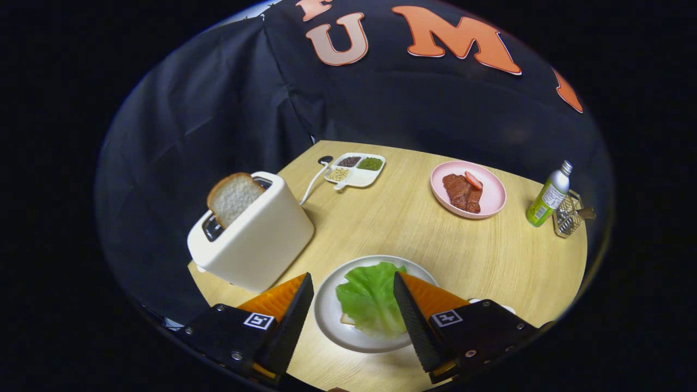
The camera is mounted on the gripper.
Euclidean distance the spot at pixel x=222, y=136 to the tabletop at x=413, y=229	98.7 cm
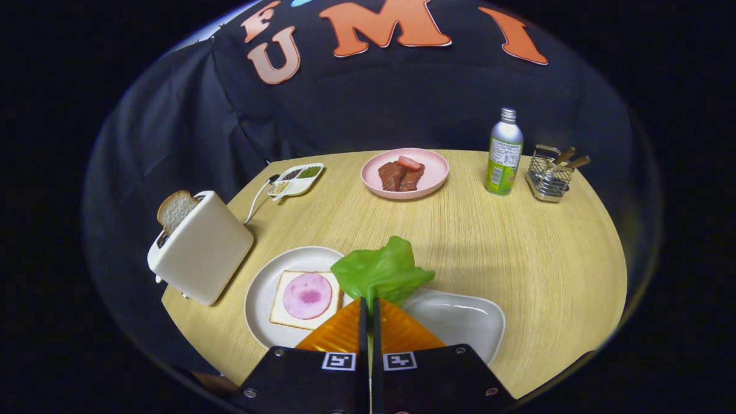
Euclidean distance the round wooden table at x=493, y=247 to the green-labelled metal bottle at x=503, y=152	18.4 cm
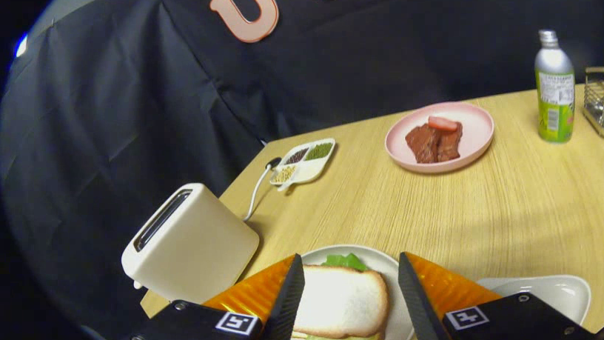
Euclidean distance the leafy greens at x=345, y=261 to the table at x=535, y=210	24.9 cm
